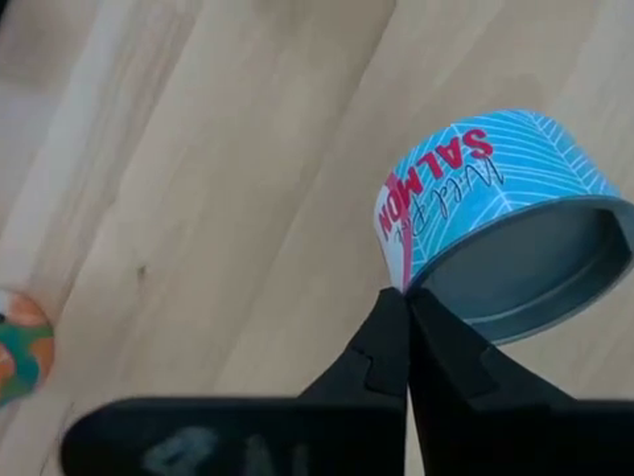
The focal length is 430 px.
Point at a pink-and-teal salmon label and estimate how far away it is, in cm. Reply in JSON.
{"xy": [502, 163], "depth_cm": 9.5}
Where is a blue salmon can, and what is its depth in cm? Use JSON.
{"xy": [511, 259], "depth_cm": 12.1}
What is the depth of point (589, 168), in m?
0.098
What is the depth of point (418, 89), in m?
0.164
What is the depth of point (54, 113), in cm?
21.8
